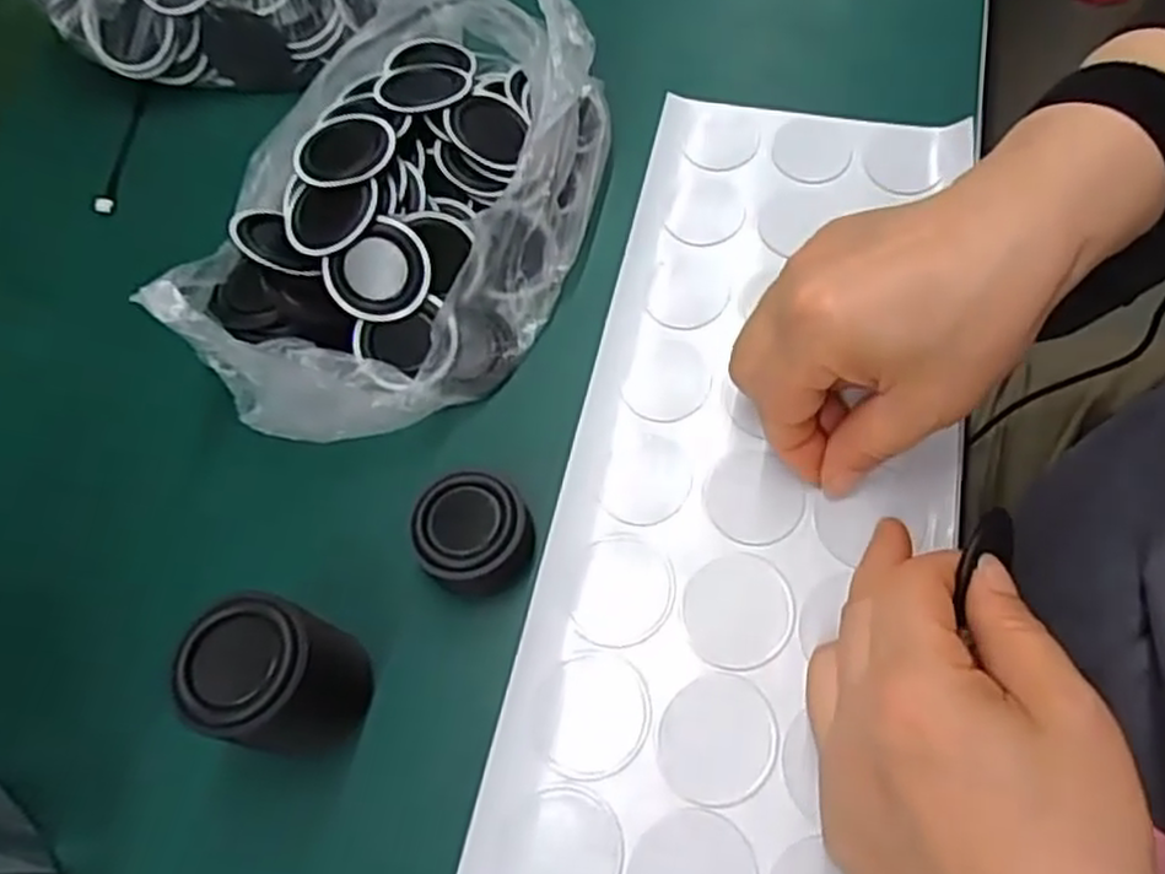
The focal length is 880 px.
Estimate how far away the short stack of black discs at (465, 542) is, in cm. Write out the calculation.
Endpoints: (472, 471), (472, 598)
Actual span ≈ 4.4 cm
Apparent span = 598 - 471 = 127 px
Distance = focal length · actual span / apparent span = 880 · 4.4 / 127 = 30.5 cm
